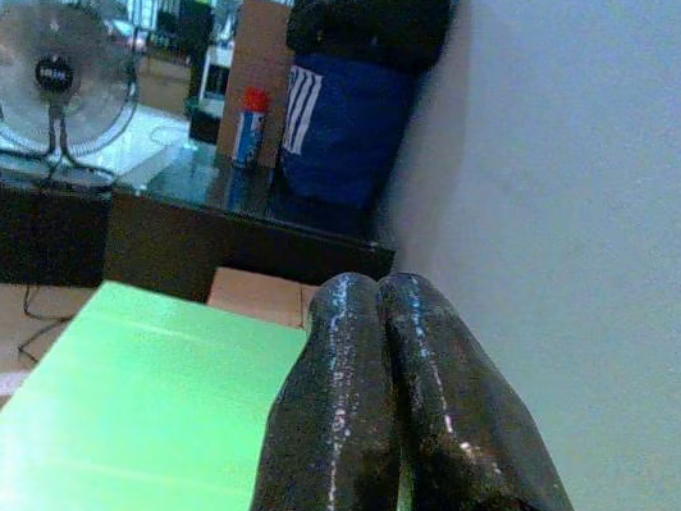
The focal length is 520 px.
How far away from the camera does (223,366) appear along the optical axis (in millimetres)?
494

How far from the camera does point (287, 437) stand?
0.060 metres

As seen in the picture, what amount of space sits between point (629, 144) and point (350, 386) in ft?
1.416

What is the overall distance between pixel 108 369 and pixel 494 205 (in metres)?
0.452

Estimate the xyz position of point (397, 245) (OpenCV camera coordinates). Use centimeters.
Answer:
(10.4, -1.8, 94.5)

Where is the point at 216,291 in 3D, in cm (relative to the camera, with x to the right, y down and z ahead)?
(-19.5, 5.7, 81.7)

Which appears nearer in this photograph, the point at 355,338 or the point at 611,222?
the point at 355,338

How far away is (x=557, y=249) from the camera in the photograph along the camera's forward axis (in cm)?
47.5

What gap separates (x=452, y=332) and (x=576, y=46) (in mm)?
549

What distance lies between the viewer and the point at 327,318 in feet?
0.247

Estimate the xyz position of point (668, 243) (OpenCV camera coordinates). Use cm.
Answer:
(22.2, -0.8, 35.0)

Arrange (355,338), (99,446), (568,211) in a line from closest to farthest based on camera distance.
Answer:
(355,338) < (99,446) < (568,211)

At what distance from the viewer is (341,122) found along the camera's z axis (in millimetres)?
1031

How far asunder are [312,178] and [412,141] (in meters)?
0.216

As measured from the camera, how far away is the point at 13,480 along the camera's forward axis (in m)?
0.326

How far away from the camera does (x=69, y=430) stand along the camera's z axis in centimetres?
37.3

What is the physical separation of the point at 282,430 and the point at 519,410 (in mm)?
31

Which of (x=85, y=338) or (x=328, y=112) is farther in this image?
(x=328, y=112)

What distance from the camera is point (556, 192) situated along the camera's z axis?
1.641 feet

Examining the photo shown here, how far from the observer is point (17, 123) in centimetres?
135.8

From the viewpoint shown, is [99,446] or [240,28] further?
[240,28]

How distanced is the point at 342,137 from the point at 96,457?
0.799 m

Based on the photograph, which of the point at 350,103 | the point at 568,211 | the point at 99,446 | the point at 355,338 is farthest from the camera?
the point at 350,103
